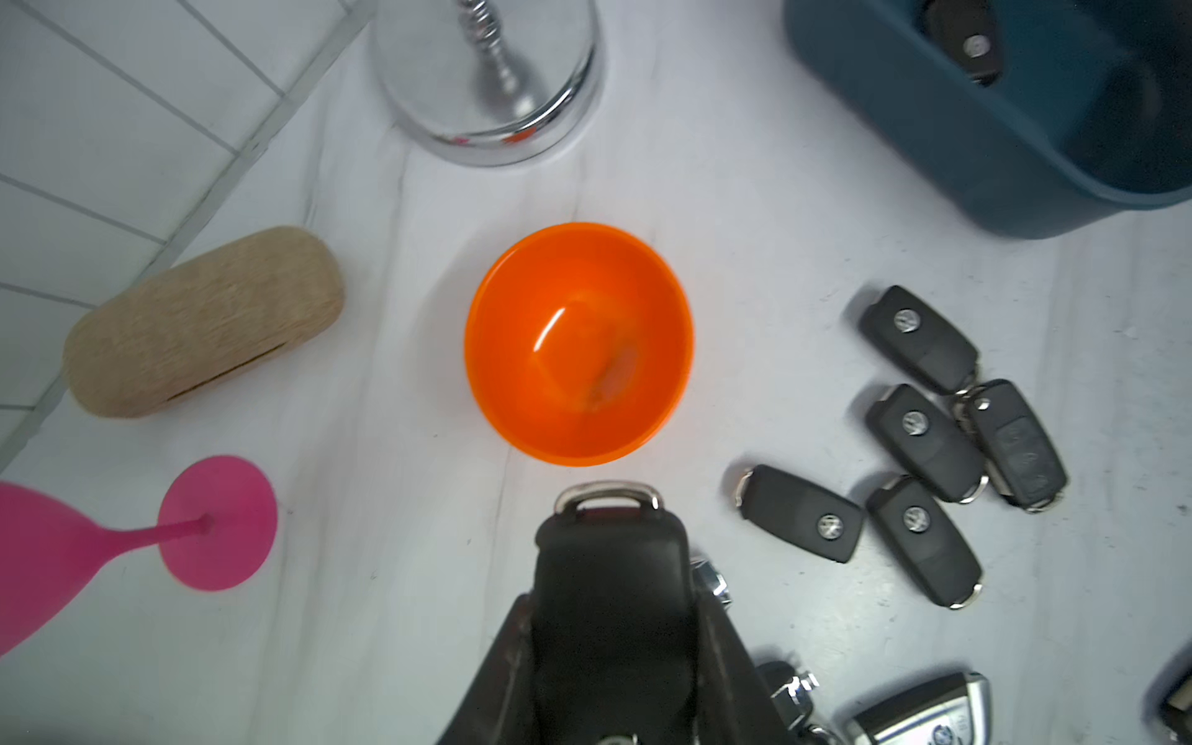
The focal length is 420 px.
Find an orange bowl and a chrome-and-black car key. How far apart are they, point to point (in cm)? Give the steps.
Orange bowl: at (577, 337), depth ≈ 24.5 cm
Chrome-and-black car key: at (908, 332), depth ≈ 23.3 cm
Difference in the image plane ≈ 18.5 cm
Depth difference = 24.5 − 23.3 = 1.2 cm
Distance = √(difference in the image plane² + depth difference²) = √(18.5² + 1.2²) = 18.5 cm
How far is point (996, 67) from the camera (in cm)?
24.8
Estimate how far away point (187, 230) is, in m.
0.28
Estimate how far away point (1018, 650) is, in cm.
23.0
